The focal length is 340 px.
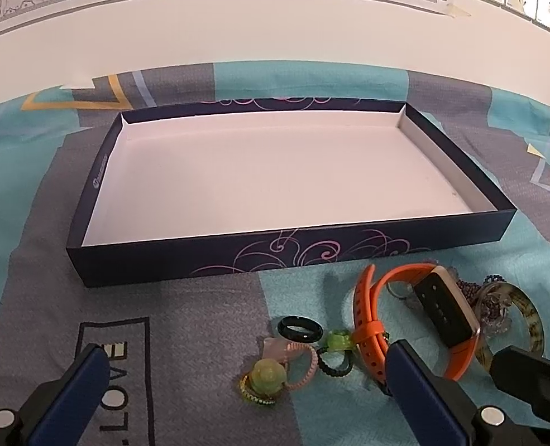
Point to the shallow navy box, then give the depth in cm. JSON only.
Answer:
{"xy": [287, 255], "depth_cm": 19.0}

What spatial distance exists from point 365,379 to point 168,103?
0.354 metres

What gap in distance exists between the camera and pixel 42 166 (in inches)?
10.82

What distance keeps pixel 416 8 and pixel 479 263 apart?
0.354 meters

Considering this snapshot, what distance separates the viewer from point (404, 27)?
0.382 m

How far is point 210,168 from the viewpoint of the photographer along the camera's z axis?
27.2 centimetres

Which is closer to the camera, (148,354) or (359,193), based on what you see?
(148,354)

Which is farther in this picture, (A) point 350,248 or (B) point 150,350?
(A) point 350,248

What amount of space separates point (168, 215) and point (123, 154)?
102 millimetres

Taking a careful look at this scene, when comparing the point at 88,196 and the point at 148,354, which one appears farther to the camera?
the point at 88,196

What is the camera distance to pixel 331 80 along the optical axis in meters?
0.396

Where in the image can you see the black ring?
(299, 329)

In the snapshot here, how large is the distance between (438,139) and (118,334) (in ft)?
1.026

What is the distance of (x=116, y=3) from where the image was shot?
29.9 cm

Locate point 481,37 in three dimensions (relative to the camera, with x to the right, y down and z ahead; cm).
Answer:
(31.9, -28.7, 39.8)

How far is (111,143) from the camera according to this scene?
0.860 ft

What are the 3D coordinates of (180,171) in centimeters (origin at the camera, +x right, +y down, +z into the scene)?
(-7.5, -4.2, 26.7)

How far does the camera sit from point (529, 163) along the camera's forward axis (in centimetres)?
34.0

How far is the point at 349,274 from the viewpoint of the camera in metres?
0.199
